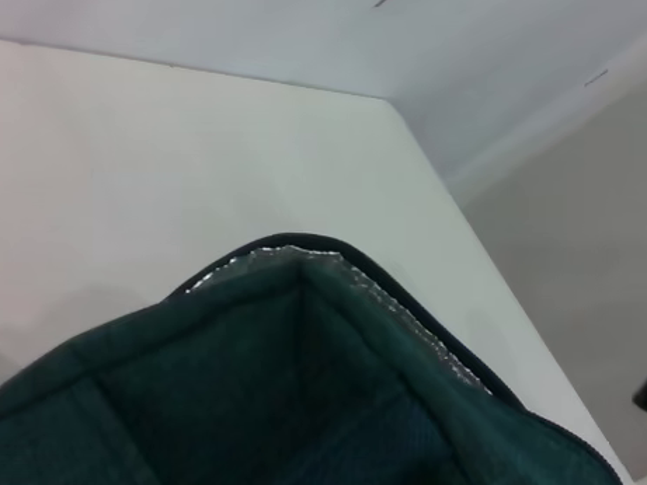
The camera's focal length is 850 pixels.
What's the z-distance of the point at [112, 114] from the camera, in cm? Answer in a sentence.
The distance from the camera to the point at [112, 114] is 52.7 centimeters.

Give me the range from the camera to the point at [546, 285]. (Unit: cm) Answer in a sentence.
The image puts the point at [546, 285] at a depth of 161.8 centimeters.

How much extra distance from the camera does the point at [323, 48] have compared with the point at [45, 234], in cm? Answer in a sentence.
From the camera, the point at [323, 48] is more distant than the point at [45, 234] by 26.7 centimeters.

For this image, determine the depth of the point at [155, 133]. (Unit: cm) Answer in a sentence.
From the viewpoint of this photo, the point at [155, 133] is 54.9 centimeters away.

I'm trying to figure out if the point at [385, 23] or the point at [65, 34] is closer to the camera. Which? Answer in a sentence.
Looking at the point at [385, 23] and the point at [65, 34], the camera sits closer to the point at [65, 34].

If you stretched a string from the point at [112, 114] straight to the point at [155, 133], how long would it be, in cm? Answer in a sentence.
The distance separating the point at [112, 114] and the point at [155, 133] is roughly 3.2 centimeters.

